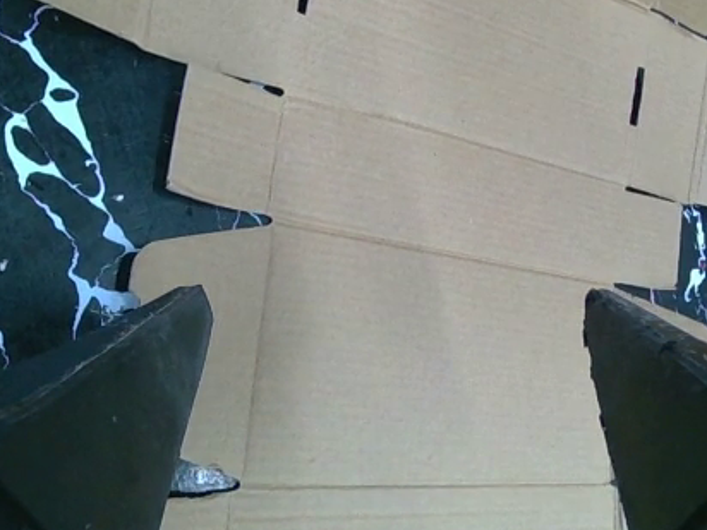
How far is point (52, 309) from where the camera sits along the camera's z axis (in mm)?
212

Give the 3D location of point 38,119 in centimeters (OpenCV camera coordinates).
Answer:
(-9.9, -4.6, 21.5)

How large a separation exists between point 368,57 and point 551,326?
14.1 cm

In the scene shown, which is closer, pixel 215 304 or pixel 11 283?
pixel 11 283

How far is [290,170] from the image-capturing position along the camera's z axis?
0.817 feet

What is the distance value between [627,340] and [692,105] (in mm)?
294

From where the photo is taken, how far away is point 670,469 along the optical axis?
100mm

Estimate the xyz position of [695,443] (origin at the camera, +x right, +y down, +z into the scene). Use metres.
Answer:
(0.048, 0.025, 0.091)

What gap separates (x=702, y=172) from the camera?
1.161 feet

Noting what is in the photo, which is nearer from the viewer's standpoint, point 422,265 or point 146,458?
point 146,458

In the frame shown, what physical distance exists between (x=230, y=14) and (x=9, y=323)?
0.424 feet

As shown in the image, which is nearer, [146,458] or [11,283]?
[146,458]

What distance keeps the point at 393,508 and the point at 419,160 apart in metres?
0.135

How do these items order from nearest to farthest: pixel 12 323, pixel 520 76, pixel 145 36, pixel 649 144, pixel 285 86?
pixel 12 323 → pixel 145 36 → pixel 285 86 → pixel 520 76 → pixel 649 144

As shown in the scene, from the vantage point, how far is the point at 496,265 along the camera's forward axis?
0.285 metres

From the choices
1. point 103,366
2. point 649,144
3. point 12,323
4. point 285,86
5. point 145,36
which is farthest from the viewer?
point 649,144

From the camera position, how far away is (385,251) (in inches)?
10.33

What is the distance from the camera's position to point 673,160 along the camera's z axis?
0.343 metres

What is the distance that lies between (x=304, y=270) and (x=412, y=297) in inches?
1.83

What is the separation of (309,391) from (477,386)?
0.073 meters

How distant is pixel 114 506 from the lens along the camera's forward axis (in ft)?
0.352

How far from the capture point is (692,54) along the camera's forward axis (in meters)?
0.358

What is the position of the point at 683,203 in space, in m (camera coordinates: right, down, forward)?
(0.176, -0.033, 0.344)
